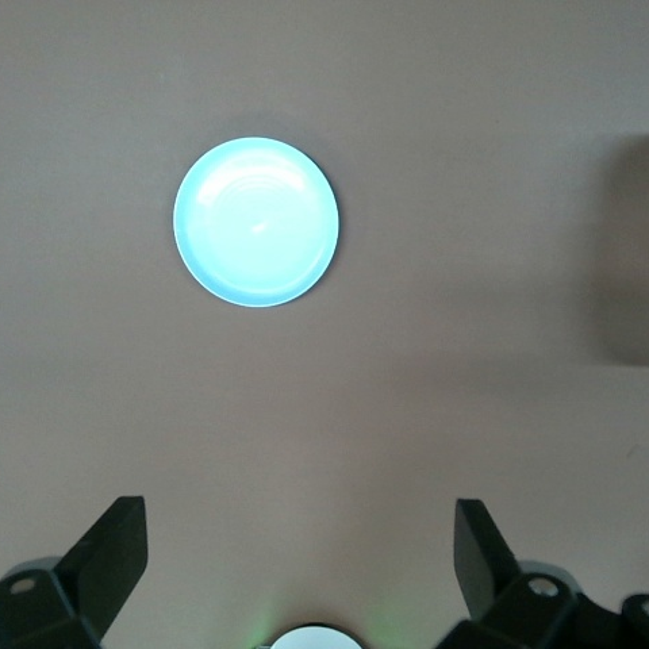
> Width of the light blue plate please. In m, please. Digits only.
0.186
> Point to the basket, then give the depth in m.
not in the image
